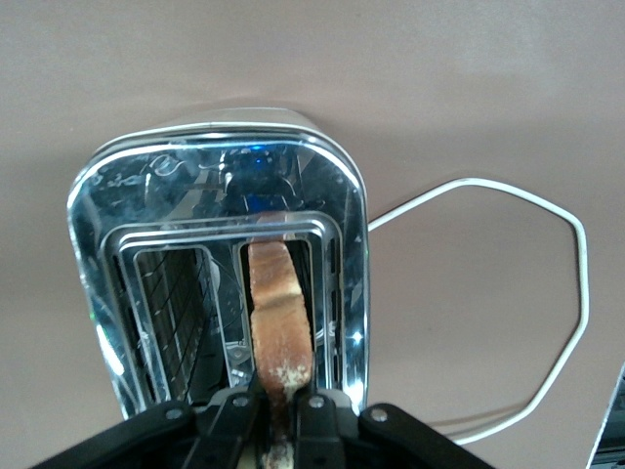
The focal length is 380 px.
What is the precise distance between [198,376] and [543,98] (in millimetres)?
393

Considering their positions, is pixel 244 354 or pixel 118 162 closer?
pixel 118 162

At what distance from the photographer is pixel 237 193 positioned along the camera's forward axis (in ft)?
0.599

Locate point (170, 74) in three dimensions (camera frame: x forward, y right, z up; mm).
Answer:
(321, -124, 138)

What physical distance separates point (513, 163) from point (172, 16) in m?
0.345

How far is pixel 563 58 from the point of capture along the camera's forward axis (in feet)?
1.152

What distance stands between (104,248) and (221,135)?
0.265ft

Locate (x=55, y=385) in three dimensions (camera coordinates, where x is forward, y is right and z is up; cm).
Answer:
(42.4, -29.4, -16.9)

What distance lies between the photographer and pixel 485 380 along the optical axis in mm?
490

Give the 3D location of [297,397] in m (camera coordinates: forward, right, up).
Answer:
(0.124, -0.006, -0.053)

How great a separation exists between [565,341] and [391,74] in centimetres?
40.2

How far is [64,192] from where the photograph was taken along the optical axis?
0.348 m

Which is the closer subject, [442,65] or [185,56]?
[185,56]

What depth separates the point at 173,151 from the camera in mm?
174

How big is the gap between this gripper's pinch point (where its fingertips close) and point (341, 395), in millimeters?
25

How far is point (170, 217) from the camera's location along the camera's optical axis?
18.3 centimetres

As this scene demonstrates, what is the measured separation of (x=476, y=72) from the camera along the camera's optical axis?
347 millimetres

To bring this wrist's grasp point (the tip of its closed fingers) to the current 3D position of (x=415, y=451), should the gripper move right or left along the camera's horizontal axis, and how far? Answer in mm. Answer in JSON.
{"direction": "right", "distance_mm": 36}

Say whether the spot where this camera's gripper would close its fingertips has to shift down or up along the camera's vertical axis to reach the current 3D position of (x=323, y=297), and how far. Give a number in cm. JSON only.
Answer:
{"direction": "up", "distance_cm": 2.5}

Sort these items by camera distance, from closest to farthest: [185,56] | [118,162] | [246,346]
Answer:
1. [118,162]
2. [246,346]
3. [185,56]

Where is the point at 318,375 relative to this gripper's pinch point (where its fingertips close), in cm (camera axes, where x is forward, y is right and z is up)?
(6.7, 1.3, -2.6)

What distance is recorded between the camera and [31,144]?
1.081ft

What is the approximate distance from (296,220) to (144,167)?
0.076 m

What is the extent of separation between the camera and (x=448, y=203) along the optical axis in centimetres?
39.2

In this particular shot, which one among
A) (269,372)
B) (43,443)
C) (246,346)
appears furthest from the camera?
(43,443)

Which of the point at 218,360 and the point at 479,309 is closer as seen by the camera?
the point at 218,360

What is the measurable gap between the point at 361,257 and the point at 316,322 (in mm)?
47
